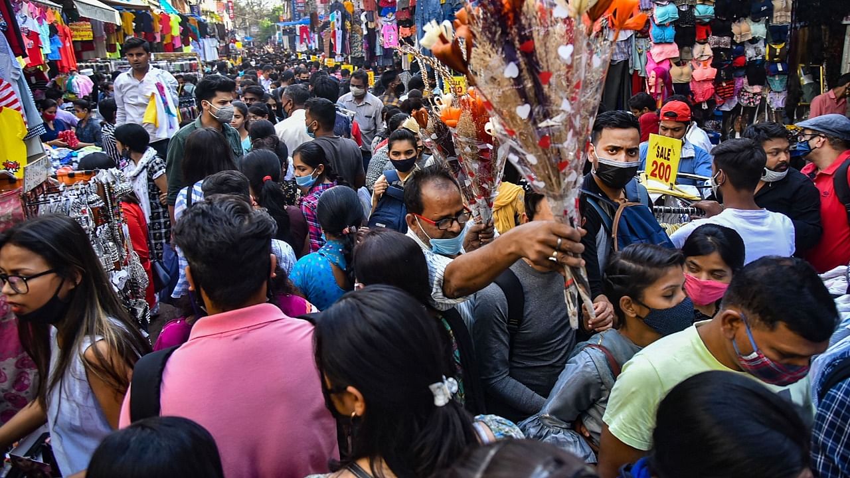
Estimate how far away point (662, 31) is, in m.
8.289
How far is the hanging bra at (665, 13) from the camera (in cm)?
810.9
